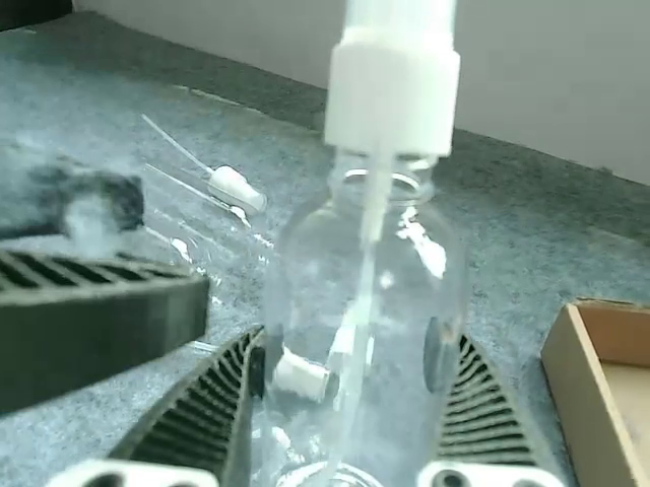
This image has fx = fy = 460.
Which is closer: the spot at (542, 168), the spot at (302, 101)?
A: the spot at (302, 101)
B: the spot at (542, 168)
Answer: B: the spot at (542, 168)
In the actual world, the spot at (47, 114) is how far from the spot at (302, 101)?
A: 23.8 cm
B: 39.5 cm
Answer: A: 23.8 cm
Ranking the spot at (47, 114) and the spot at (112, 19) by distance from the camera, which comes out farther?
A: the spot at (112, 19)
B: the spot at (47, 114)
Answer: A: the spot at (112, 19)
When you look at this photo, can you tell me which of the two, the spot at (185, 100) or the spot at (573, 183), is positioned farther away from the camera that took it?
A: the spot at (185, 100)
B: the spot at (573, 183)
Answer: A: the spot at (185, 100)
